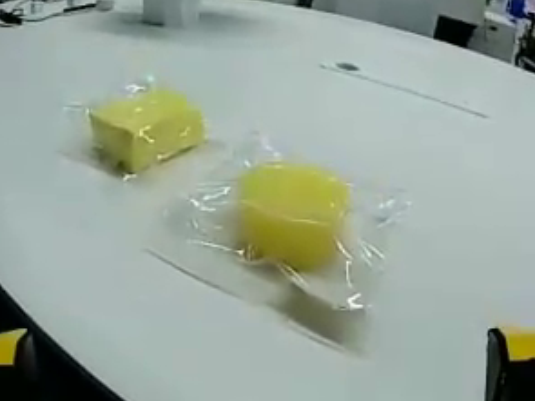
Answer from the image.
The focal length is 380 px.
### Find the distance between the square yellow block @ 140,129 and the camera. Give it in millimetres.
309 millimetres

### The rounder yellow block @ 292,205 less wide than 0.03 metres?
no

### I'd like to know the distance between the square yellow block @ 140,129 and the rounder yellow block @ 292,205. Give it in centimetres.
15.1 centimetres

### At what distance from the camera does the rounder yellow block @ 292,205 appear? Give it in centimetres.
23.8 centimetres

